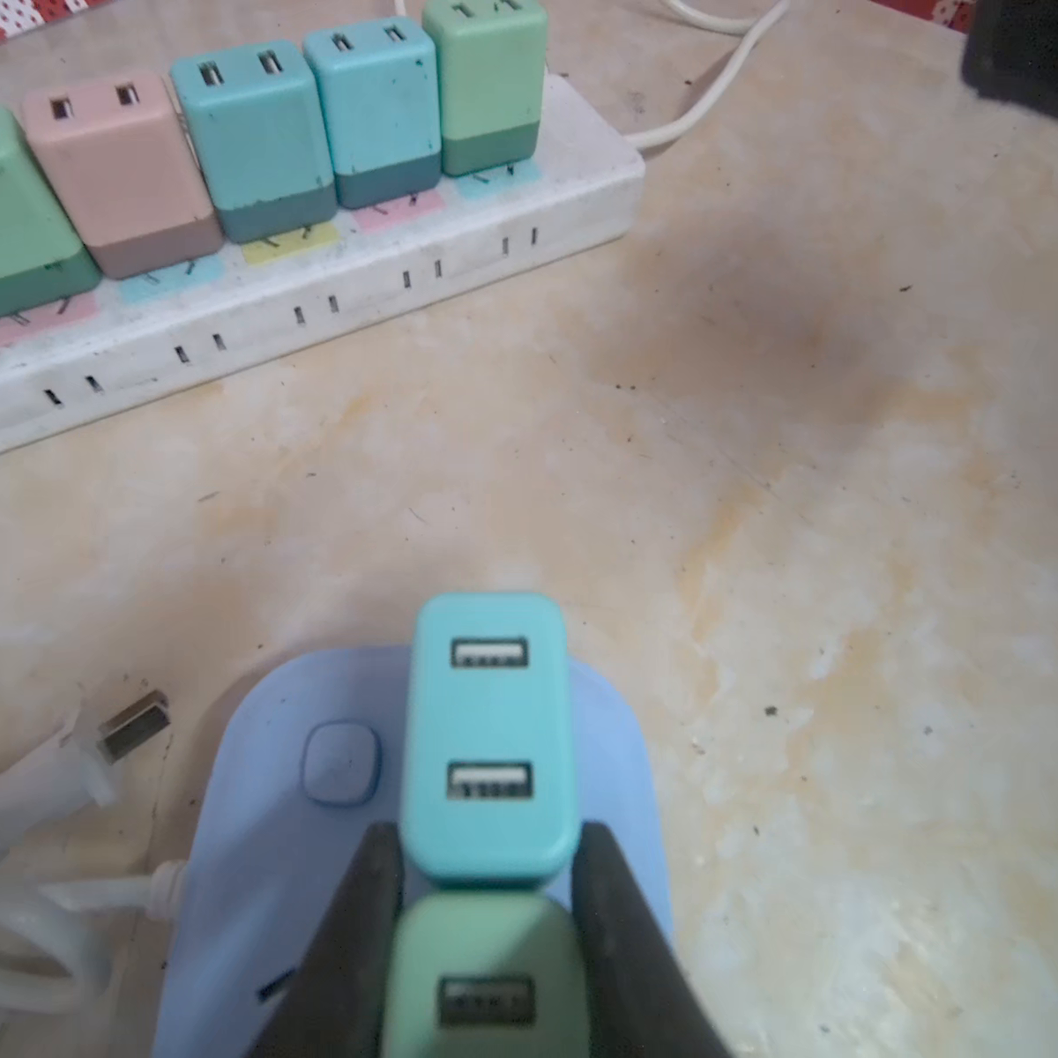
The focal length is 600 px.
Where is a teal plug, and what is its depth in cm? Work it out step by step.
Location: (487, 732)
Opposite edges: (406, 739), (572, 739)
Apparent size = 572 - 406 = 166 px
Actual size ~ 2.4 cm
Distance = focal length * actual size / apparent size = 600 * 2.4 / 166 = 8.7 cm
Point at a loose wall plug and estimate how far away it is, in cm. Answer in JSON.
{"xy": [129, 729], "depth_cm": 15.8}
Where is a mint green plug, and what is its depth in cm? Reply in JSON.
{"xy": [487, 979], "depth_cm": 6.5}
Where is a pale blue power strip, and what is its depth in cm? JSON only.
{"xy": [261, 880], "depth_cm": 12.0}
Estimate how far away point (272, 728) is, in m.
0.134
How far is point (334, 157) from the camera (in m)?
0.204
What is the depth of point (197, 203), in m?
0.194
